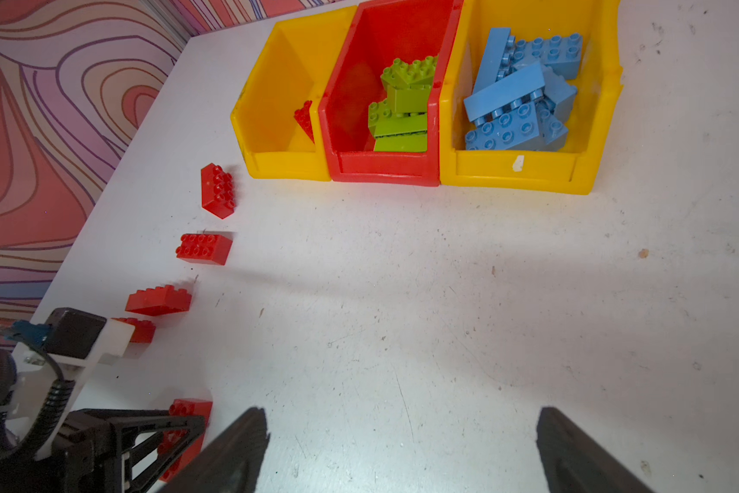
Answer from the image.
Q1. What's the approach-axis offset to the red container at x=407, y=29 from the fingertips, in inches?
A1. 13.1

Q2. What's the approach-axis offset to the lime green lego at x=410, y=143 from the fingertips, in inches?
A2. 9.5

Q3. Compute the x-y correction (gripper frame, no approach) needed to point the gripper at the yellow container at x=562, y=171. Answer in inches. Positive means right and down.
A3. [5.1, -1.6]

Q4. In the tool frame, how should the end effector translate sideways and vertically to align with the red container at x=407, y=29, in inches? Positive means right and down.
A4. [0.5, -6.0]

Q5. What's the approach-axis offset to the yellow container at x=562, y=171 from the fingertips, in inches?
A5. 6.5

